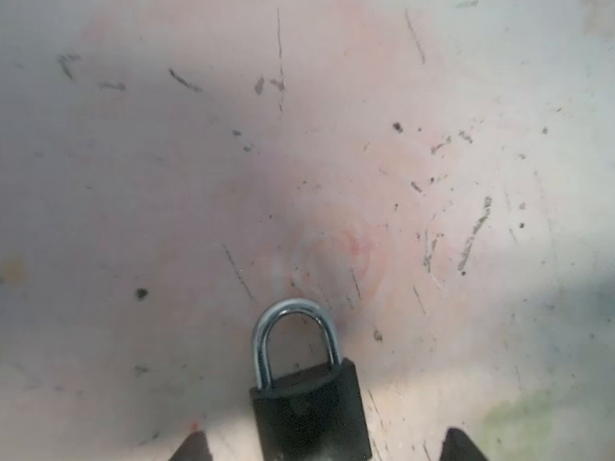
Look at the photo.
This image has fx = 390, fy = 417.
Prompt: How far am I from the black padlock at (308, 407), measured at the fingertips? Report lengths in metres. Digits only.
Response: 0.018

